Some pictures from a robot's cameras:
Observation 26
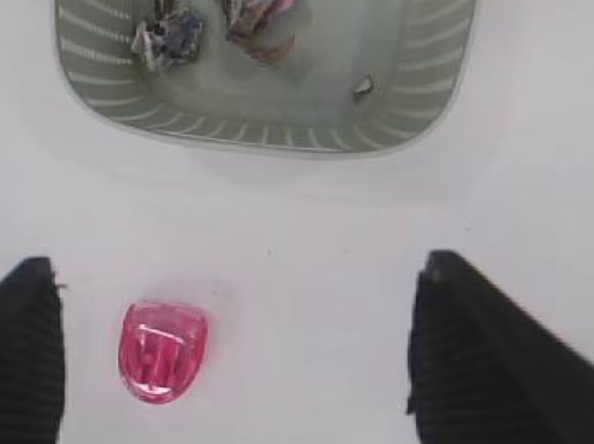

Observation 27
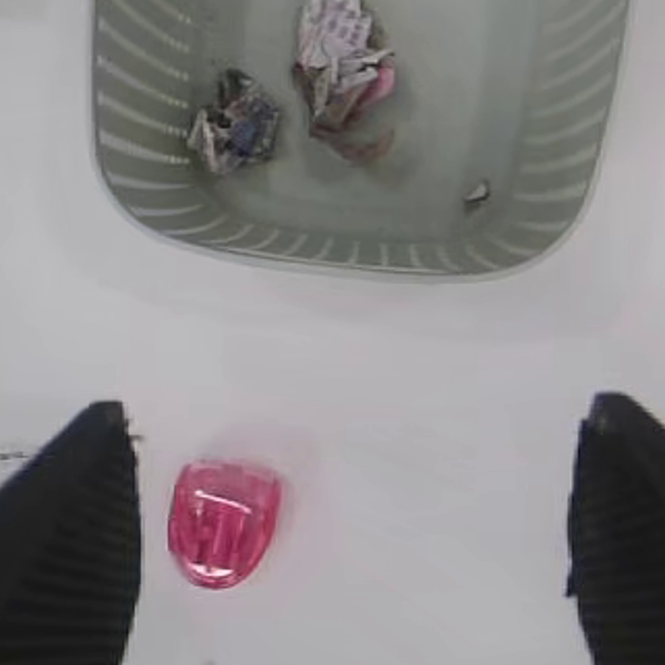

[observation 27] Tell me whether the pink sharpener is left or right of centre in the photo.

left

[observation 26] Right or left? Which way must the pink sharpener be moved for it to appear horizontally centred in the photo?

right

